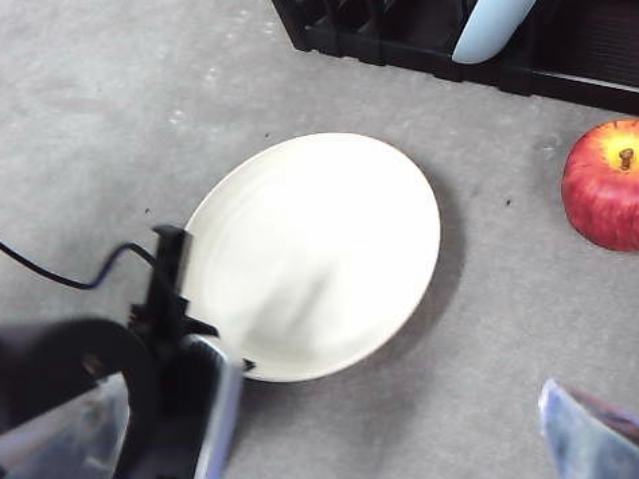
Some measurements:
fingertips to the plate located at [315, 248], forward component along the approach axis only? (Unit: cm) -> Close to 31.5 centimetres.
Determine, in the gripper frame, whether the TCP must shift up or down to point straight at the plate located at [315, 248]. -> Shift down.
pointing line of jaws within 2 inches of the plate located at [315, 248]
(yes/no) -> no
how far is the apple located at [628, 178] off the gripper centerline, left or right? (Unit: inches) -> Looks like 6.2 inches to the right.
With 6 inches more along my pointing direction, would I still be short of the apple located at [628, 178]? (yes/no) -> yes
